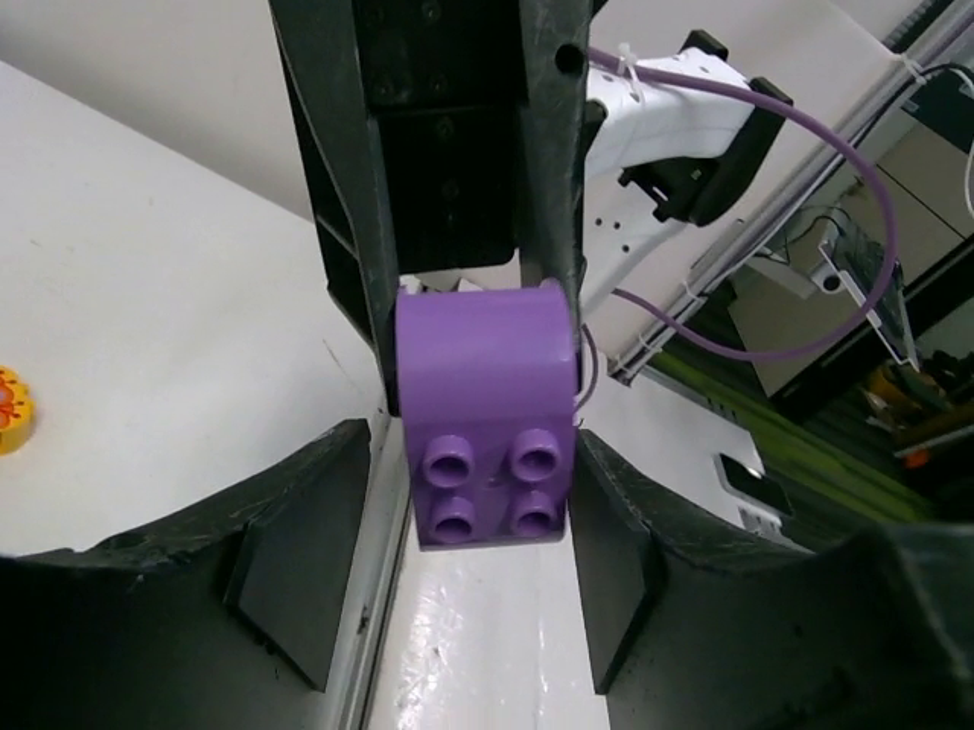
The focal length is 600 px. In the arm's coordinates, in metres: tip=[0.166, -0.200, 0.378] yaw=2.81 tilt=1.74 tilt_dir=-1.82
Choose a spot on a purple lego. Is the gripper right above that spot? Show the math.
Purple lego: pixel (489, 371)
Going straight down, the gripper lands at: (462, 437)
Offset right in the picture ~ -0.012 m (measured in the arm's xy plane; from this camera angle, the point appears right of the landing spot)
Offset up in the picture ~ -0.021 m (measured in the arm's xy plane; from this camera angle, the point appears above the landing spot)
Picture right, in the arm's axes = (cos(yaw), sin(yaw)) = (cos(2.81), sin(2.81)) = (-0.946, 0.326)
Picture up, in the arm's axes = (-sin(yaw), cos(yaw)) = (-0.326, -0.946)
Move = offset right * picture right + offset up * picture up = -0.012 * (-0.946, 0.326) + (-0.021) * (-0.326, -0.946) = (0.018, 0.016) m
Goal = tip + move = (0.166, -0.200) + (0.018, 0.016) = (0.184, -0.184) m
Distance to move = sqrt(0.018**2 + 0.016**2) = 0.024 m
Lined up (within 0.02 m)? 0.024 >= 0.02, so no
